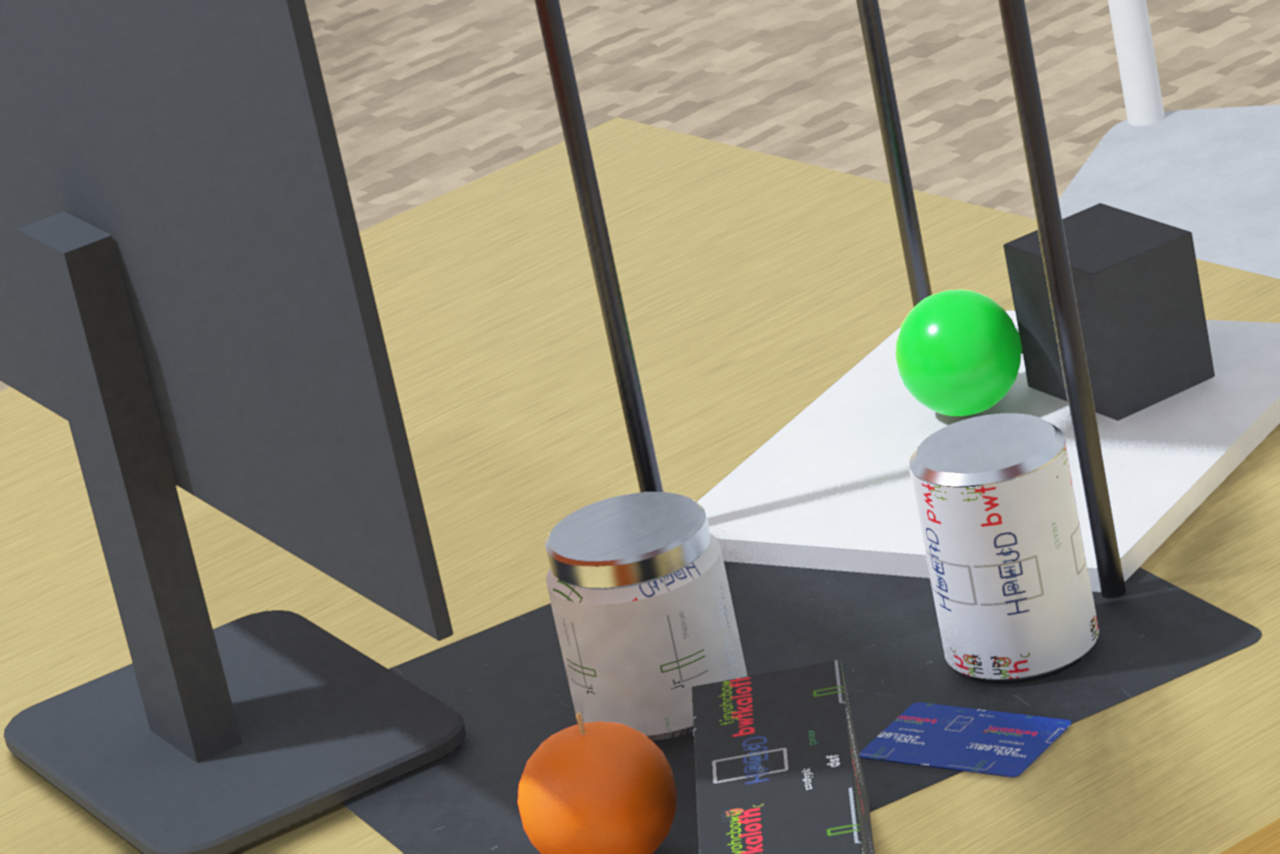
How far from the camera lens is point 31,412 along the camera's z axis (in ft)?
9.041

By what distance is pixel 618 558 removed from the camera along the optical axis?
84.93 inches

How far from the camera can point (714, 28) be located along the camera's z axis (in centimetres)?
543.6

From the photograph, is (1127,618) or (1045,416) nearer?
(1127,618)

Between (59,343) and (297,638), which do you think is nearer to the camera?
(59,343)

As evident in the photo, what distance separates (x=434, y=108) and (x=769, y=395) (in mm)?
2849

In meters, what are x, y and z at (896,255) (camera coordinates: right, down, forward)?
(0.151, -0.101, 2.714)

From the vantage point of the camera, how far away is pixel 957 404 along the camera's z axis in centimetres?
241.8

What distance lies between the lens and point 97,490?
2.226 m

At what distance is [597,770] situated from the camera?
204.7cm

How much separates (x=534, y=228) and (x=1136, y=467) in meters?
0.640

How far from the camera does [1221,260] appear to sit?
3234mm

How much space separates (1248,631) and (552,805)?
0.357m

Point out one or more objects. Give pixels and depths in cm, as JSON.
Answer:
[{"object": "monitor", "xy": [215, 390], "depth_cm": 211.3}, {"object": "ball", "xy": [958, 352], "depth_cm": 240.3}]

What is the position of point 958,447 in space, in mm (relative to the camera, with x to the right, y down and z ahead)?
(149, 10, 2164)

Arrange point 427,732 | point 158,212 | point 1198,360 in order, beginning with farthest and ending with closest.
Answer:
point 1198,360, point 427,732, point 158,212

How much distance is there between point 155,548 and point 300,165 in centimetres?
33.7

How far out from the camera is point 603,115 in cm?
522.5
